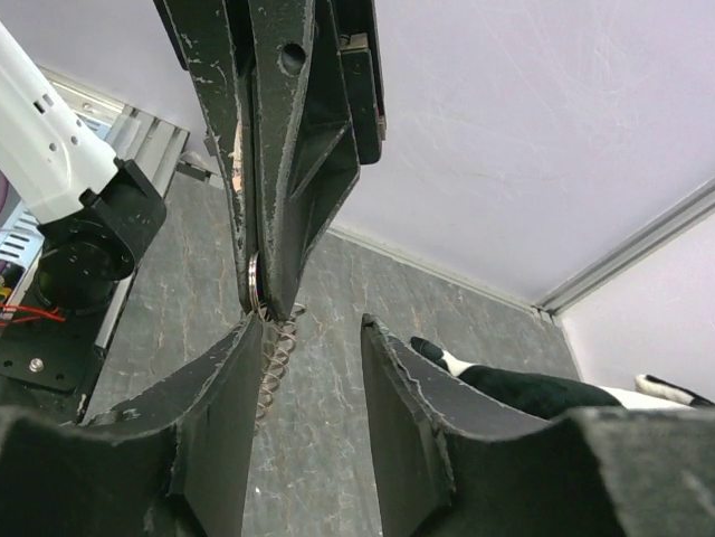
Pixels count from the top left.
- the spot at pixel (515, 382) distance from viewpoint: 55.6 centimeters.
- the spot at pixel (467, 280) z-depth: 87.5 centimeters.
- estimated depth of the spot at pixel (225, 379): 9.1 centimeters.
- front-most of the spot at pixel (235, 498), the spot at pixel (550, 357): The spot at pixel (235, 498).
